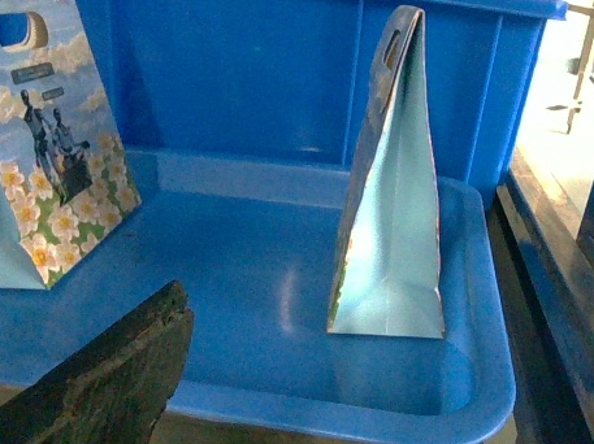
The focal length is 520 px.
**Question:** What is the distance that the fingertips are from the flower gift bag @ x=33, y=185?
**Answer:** 26.1cm

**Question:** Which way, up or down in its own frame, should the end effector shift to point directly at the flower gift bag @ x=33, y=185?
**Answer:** down

